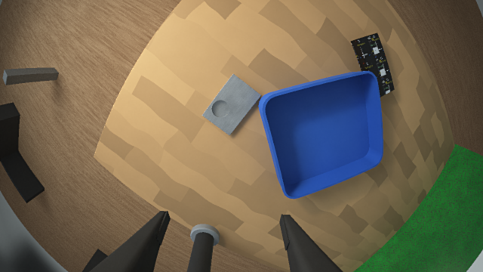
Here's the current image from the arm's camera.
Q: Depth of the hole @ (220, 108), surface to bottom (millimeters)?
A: 7
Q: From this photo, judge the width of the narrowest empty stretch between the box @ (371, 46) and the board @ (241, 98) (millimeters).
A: 277
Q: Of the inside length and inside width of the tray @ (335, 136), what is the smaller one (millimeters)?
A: 236
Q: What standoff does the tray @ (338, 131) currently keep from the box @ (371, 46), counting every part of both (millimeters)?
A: 7
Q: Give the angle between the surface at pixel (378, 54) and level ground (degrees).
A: 0
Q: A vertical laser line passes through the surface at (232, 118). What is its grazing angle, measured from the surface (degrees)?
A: 90
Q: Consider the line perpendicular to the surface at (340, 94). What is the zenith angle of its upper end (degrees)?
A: 0
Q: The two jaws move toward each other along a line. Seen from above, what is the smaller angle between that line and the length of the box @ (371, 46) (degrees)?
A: 64
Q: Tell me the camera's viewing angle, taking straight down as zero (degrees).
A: 15
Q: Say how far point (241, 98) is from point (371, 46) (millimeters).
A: 360
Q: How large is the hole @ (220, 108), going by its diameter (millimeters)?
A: 39
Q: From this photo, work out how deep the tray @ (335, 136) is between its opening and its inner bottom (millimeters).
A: 58
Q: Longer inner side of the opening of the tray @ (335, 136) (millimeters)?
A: 280
